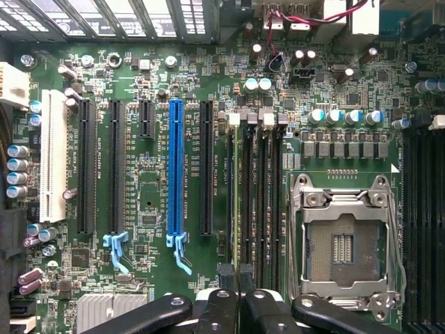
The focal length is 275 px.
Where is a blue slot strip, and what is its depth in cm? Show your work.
Position in the image: (175, 167)
Opposite edges: (171, 100), (179, 267)
Size in pixels = sqrt((179 - 171)**2 + (267 - 100)**2) = 167 px
Real size ~ 11.0 cm
Distance = focal length * real size / size in pixels = 275 * 11.0 / 167 = 18.1 cm
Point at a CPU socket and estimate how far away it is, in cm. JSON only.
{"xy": [344, 244], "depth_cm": 19.2}
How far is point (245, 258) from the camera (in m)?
0.19
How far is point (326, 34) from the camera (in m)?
0.18
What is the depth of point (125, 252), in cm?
19.1
